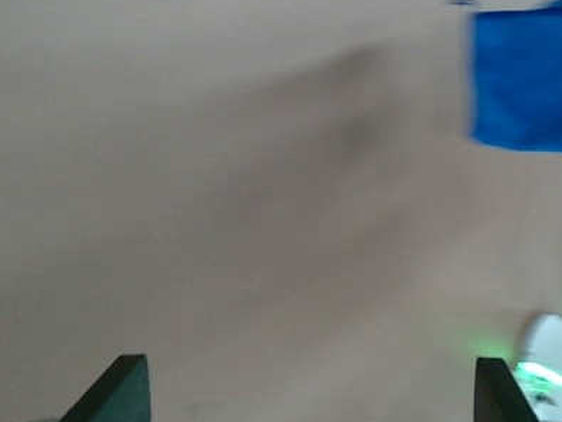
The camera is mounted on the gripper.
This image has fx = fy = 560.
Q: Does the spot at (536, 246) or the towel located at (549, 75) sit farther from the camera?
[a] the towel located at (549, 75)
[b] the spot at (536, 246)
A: b
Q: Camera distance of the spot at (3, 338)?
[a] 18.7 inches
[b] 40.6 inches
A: a
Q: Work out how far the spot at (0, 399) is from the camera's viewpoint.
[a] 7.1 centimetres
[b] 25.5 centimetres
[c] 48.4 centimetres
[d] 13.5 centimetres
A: c
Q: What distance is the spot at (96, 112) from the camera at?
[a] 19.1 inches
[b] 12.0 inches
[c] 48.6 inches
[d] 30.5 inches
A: a
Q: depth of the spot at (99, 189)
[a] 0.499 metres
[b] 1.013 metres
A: a
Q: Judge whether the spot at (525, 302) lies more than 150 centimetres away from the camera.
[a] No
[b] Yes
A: a
